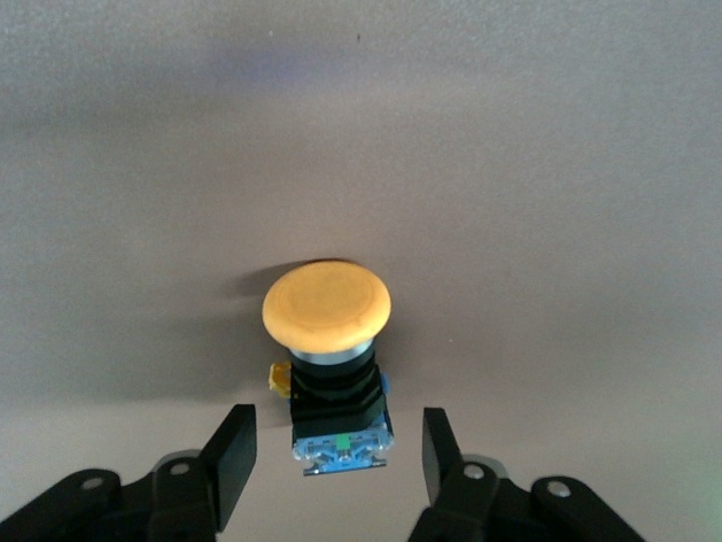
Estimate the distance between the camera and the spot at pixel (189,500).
95 millimetres
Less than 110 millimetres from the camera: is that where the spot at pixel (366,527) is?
No
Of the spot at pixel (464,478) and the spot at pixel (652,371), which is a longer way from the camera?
The spot at pixel (652,371)
